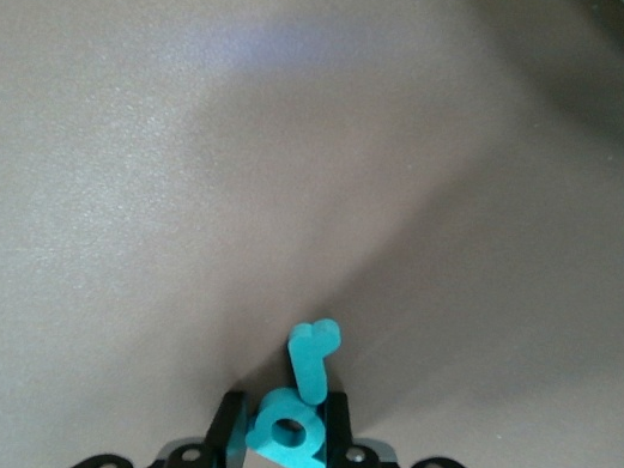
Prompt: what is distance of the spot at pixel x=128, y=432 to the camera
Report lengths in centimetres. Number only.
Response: 15.8

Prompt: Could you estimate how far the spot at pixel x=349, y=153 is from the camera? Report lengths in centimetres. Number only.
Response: 13.7

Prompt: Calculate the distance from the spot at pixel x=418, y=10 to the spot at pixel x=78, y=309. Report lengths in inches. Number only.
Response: 5.4

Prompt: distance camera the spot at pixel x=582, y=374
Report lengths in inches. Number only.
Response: 6.0

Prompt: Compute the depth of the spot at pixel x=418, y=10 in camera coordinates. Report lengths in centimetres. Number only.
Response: 12.8

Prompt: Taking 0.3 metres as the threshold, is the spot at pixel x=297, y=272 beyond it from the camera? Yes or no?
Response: No.

